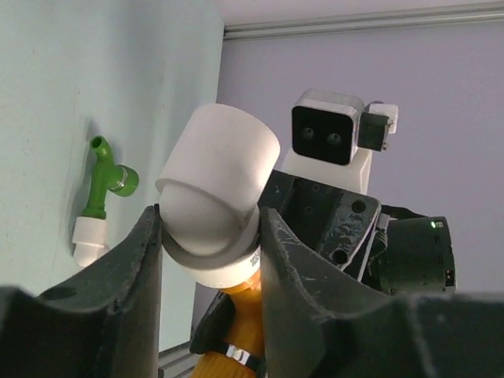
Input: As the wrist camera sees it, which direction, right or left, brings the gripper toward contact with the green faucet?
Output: Left.
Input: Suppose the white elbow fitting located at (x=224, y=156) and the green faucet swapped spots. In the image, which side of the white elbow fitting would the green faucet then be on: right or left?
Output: Right.
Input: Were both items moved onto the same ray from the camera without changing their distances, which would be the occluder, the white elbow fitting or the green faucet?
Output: The white elbow fitting.
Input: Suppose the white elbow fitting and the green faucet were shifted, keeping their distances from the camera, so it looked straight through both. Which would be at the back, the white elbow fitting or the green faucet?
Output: The green faucet.
